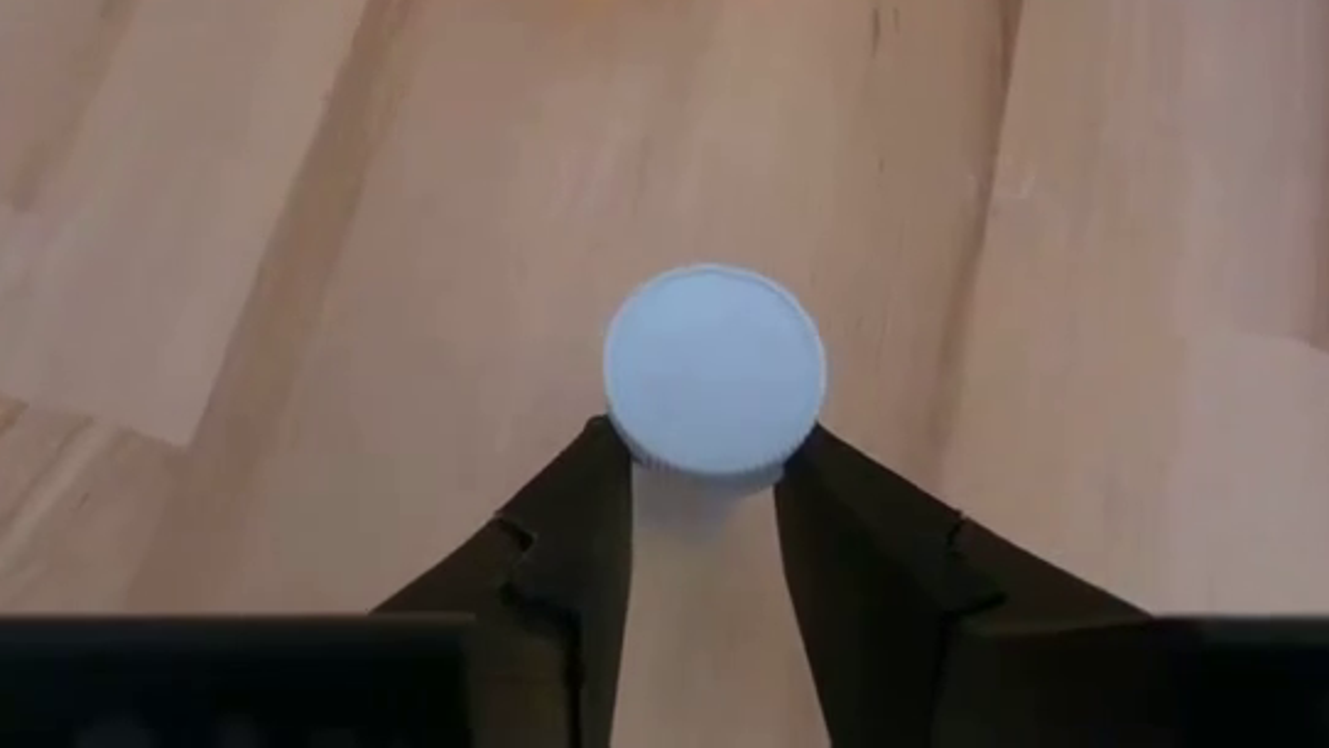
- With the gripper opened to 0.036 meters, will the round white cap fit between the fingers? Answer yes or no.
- yes
